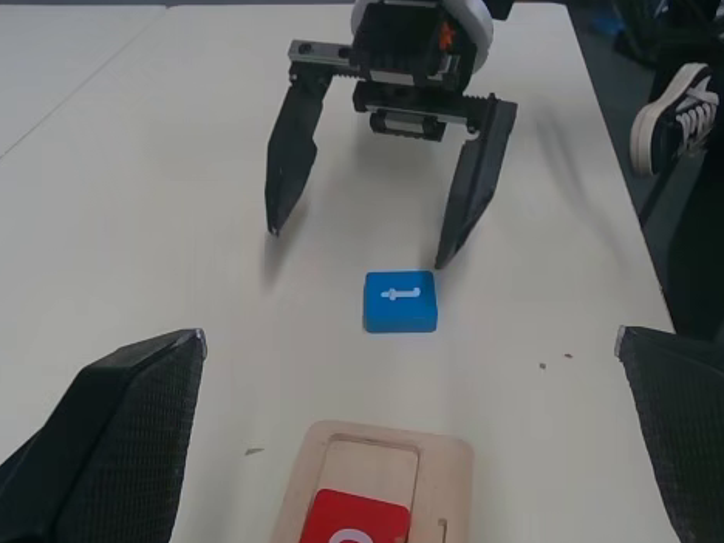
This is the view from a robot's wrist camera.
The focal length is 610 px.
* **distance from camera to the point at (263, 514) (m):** 0.199
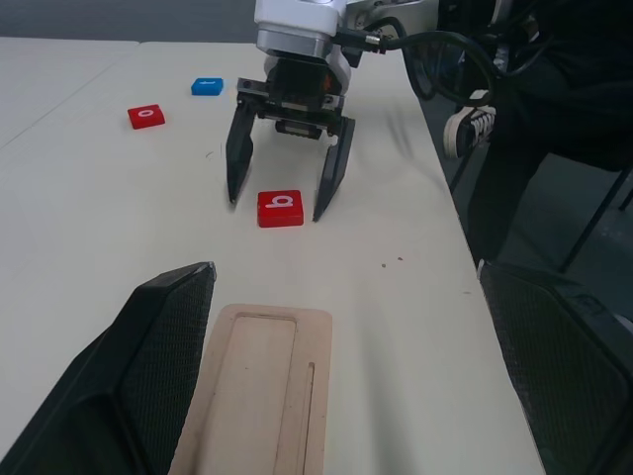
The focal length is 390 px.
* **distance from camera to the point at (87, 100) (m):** 0.434
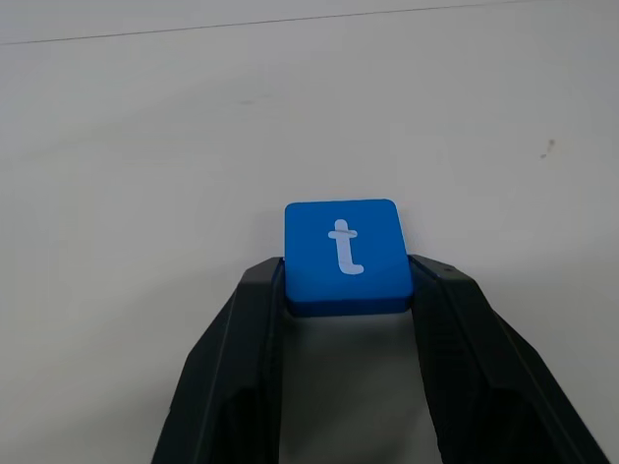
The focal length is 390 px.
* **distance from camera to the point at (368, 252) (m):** 0.096
